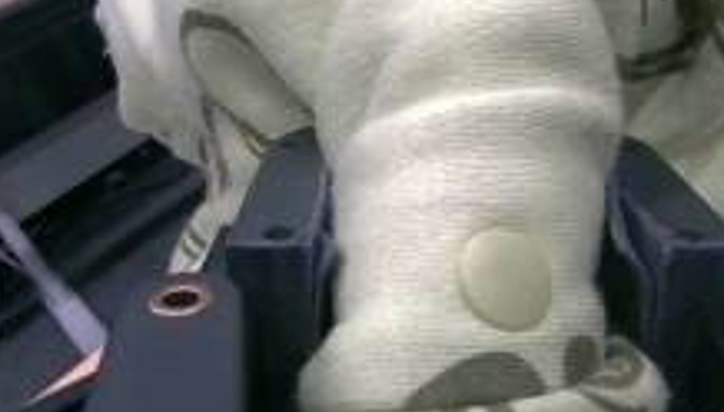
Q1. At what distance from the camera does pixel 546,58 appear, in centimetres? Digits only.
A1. 8.1

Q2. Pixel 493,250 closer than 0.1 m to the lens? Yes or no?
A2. Yes.

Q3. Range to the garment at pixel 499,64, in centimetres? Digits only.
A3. 8.1

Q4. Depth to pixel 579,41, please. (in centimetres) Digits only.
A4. 8.2

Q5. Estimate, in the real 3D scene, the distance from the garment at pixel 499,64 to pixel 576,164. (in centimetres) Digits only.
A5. 1.4

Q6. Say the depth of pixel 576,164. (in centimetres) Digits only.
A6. 7.9

